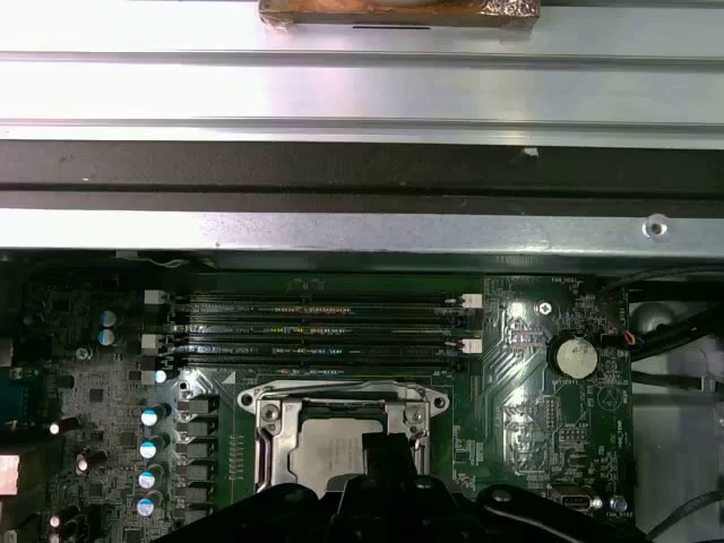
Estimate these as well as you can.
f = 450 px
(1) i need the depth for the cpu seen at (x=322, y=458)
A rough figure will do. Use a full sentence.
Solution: In camera coordinates, the cpu seen at (x=322, y=458) has a depth of 0.21 m.
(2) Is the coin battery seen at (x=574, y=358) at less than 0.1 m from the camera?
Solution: no
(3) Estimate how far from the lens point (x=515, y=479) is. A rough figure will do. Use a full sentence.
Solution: Looking through the camera, point (x=515, y=479) is about 0.22 m away.
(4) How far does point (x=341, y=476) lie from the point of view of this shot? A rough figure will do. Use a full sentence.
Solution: The z-distance from the camera to point (x=341, y=476) is 0.21 m.
